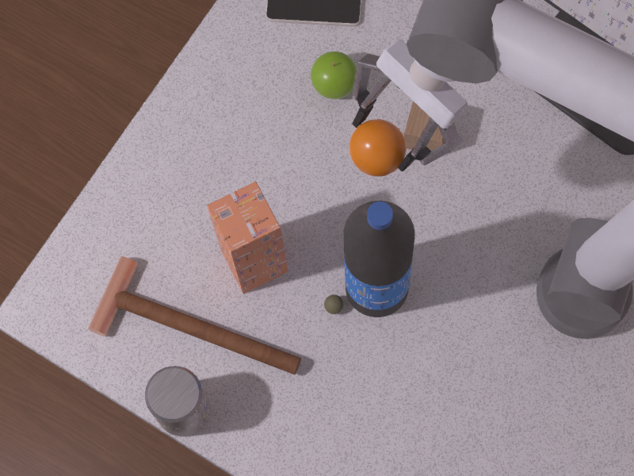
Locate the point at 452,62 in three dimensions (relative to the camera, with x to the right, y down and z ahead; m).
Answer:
(0.140, -0.180, 1.427)

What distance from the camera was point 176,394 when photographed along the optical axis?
1.777 meters

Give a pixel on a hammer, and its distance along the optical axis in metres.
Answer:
[180,321], 1.894 metres

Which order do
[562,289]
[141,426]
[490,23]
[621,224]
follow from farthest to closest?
1. [141,426]
2. [562,289]
3. [621,224]
4. [490,23]

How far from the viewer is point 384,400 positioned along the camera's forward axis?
1878 mm

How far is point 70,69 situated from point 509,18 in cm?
179.5

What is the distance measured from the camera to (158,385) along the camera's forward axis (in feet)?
5.844

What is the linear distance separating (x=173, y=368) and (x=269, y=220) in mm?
229

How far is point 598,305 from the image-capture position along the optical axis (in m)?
1.761

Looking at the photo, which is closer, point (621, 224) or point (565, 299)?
point (621, 224)

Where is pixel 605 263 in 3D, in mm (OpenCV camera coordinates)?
(347, 31, 1676)

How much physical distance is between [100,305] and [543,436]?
626 mm

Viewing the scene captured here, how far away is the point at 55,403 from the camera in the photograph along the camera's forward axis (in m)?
2.795

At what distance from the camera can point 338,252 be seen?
1944 millimetres

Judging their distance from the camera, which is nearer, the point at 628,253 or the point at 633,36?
the point at 628,253

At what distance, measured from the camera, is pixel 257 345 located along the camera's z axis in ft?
6.173

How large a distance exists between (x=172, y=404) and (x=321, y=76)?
20.36 inches

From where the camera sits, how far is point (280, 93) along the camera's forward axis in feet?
6.635

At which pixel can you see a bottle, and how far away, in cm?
(378, 258), 168.0 cm
